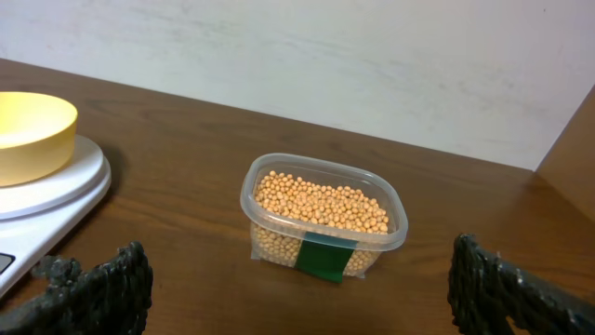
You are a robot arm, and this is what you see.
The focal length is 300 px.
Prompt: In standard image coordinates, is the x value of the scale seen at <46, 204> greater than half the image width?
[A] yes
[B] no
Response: B

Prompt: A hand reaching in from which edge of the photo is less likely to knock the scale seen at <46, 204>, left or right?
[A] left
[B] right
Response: B

